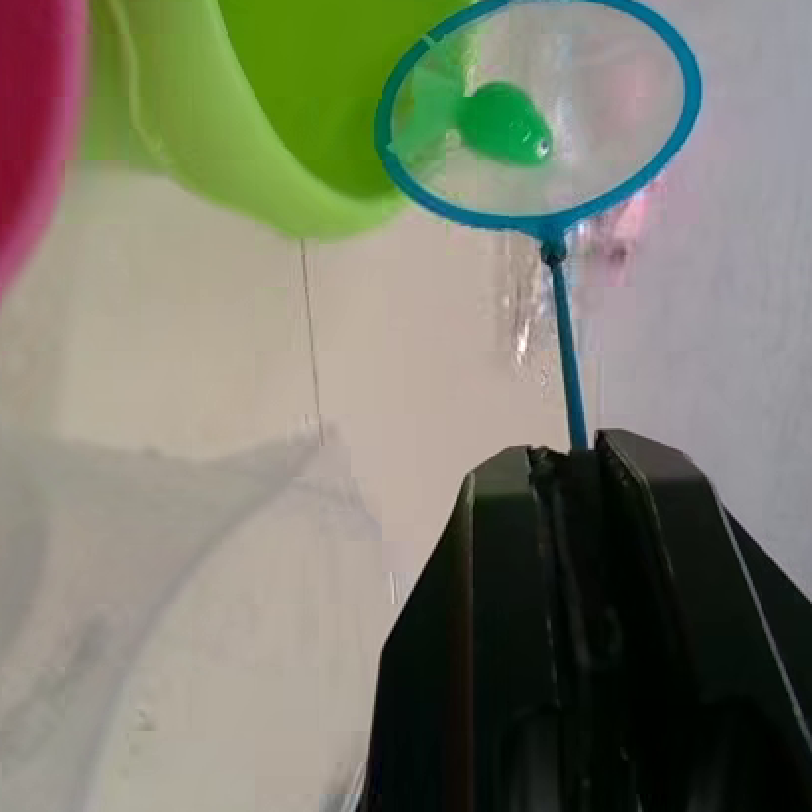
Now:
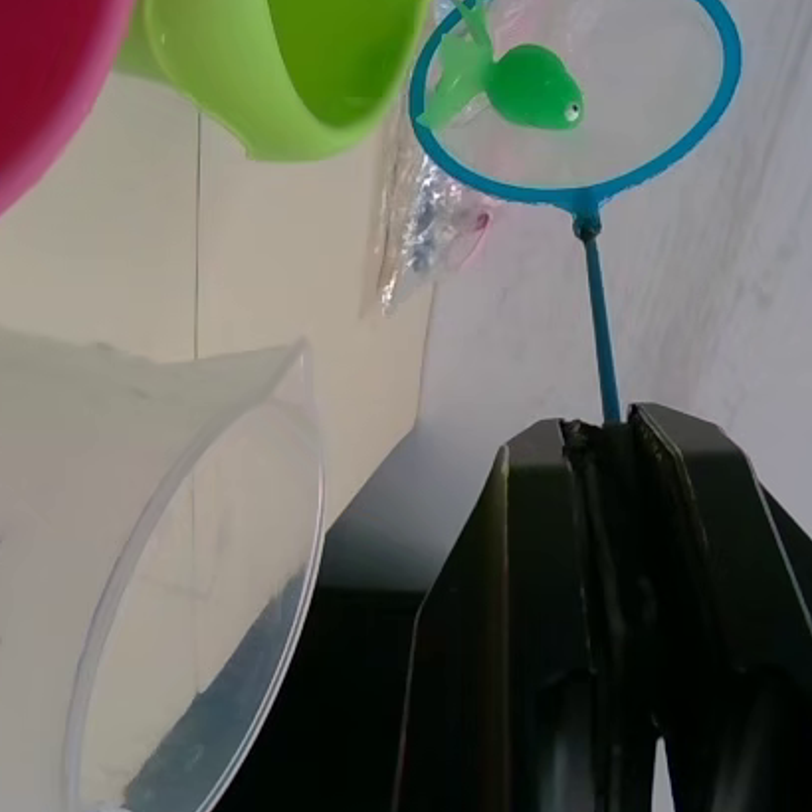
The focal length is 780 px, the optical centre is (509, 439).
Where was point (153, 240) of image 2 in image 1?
[257, 326]
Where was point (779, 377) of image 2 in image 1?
out of view
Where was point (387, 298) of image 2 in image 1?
[522, 345]
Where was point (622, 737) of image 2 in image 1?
on the gripper
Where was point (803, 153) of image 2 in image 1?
out of view
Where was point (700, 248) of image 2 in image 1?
out of view
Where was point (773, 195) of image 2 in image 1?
out of view
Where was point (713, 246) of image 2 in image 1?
out of view
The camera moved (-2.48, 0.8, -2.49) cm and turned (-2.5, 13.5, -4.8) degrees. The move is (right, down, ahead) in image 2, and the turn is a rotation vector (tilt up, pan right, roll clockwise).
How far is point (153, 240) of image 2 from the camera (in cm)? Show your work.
Match in image 1: (257, 326)
Lens distortion: small
Corrected for the turn = (257, 326) rotated by (2.5, -13.5, 4.8) degrees = (44, 244)
Disparity in x = 44 - 153 = -109 px
Pixels from centre = 44 - 509 = -465 px
Depth = (focal length · move right - pixels from centre · move ahead) / disparity = (780 · (-2.48) - (-465) · (-2.49)) / (-109) = (-1934.4 - 1157.85) / (-109) = -3092.25 / (-109) = 28.4 cm
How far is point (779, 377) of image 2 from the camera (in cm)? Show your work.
Match in image 1: out of view, so can't triangulate
Estimated depth ≈ 71.3 cm
